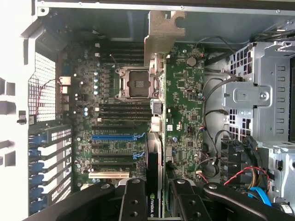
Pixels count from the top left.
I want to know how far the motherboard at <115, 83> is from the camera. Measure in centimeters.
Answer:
39.2 cm.
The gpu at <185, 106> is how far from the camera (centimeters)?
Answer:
39.9 cm.
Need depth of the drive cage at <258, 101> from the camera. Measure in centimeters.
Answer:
32.2 cm.
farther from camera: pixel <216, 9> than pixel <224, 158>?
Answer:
No.
